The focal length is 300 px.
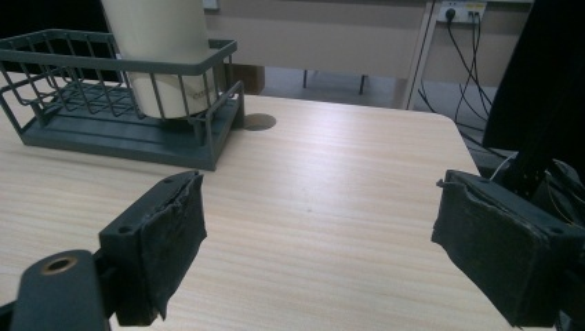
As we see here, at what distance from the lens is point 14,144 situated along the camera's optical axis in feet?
1.090

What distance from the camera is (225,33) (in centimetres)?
157.5

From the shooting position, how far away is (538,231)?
0.064 metres

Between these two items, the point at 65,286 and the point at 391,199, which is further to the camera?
the point at 391,199

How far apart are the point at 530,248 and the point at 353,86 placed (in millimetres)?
2343

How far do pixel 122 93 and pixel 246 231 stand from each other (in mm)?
252

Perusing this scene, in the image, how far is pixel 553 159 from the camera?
1.174 metres

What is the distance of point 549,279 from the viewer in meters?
0.064

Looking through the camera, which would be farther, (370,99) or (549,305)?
(370,99)

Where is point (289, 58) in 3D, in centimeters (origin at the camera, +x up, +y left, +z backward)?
(56.1, 1.6, -157.7)

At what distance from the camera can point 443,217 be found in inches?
3.76

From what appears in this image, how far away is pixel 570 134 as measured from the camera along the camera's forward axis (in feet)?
3.751

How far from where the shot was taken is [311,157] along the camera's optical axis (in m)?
0.316

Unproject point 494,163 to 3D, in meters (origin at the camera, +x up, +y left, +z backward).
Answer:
(0.009, -0.979, -1.440)

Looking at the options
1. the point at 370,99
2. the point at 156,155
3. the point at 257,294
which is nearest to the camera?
the point at 257,294

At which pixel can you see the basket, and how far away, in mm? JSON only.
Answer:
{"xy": [124, 130], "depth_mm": 317}

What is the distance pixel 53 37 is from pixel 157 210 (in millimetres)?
396

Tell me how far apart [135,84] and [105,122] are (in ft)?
0.297
